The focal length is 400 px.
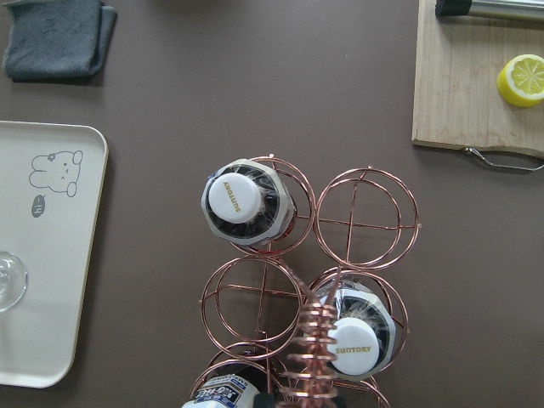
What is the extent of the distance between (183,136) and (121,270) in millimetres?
179

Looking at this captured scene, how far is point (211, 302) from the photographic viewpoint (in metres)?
0.456

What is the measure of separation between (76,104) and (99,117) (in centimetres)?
3.7

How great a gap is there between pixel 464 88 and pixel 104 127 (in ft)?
1.489

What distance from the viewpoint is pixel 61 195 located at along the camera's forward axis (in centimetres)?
48.5

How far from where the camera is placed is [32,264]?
1.540ft

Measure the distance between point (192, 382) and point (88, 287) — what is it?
0.164 meters

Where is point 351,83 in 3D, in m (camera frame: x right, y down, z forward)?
(0.100, -0.156, 0.503)

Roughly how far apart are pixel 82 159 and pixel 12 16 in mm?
234

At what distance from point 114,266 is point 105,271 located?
0.011m

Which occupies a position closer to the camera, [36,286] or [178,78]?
[36,286]

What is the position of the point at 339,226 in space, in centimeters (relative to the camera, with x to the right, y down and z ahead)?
(7.9, 2.4, 46.8)

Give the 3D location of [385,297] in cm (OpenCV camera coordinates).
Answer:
(12.8, 10.3, 45.0)

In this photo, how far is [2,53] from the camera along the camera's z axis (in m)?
0.530

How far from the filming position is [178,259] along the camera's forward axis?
467mm

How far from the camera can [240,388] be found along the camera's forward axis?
0.315m

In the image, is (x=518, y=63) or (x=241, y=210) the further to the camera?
(x=518, y=63)

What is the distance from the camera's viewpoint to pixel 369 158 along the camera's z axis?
1.587 ft

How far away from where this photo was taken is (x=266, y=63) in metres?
0.513

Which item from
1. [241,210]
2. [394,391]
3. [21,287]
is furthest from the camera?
[21,287]

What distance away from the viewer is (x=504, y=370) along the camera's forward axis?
0.431m

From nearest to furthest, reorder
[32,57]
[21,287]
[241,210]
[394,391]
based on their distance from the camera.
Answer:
[241,210] < [394,391] < [21,287] < [32,57]

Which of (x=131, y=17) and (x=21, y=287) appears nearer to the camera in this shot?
(x=21, y=287)
